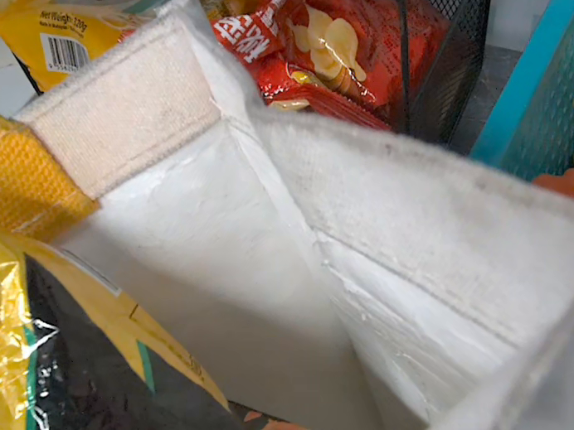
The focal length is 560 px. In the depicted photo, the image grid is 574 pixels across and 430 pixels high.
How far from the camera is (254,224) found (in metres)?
0.189

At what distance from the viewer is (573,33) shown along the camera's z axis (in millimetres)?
298

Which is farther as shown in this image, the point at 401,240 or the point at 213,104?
the point at 213,104

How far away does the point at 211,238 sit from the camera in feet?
0.630

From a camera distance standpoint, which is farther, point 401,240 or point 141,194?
point 141,194

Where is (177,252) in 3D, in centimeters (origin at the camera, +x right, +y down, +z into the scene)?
(-3.7, 1.3, 19.3)

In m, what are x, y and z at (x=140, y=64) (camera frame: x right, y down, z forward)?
(-0.041, -0.039, 0.165)

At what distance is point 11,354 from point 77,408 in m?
0.018

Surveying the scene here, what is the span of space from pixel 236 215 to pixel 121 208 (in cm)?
3.7

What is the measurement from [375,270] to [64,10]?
1.078 ft

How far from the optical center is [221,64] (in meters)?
0.160

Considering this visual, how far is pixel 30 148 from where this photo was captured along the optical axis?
16.8 centimetres

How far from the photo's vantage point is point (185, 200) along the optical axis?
7.29 inches

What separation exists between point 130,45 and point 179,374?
8.7 cm

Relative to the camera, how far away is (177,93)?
0.557 ft

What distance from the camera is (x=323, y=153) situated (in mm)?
113

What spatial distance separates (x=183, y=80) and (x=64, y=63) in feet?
0.821

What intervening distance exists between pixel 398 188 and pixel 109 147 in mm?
109

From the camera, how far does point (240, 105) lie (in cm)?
15.9

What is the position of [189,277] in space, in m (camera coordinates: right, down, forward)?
(-0.034, 0.021, 0.197)
